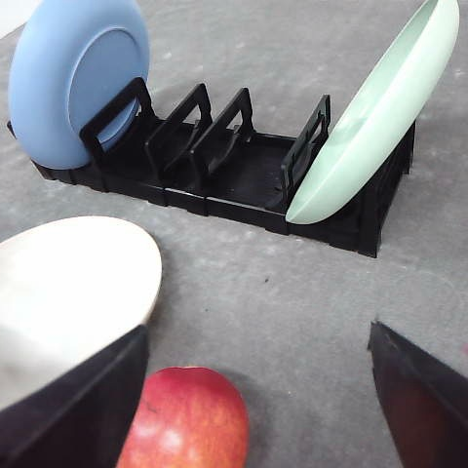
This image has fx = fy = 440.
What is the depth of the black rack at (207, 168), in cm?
42.3
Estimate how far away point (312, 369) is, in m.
0.31
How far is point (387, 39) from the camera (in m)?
0.58
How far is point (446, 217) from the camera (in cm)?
37.7
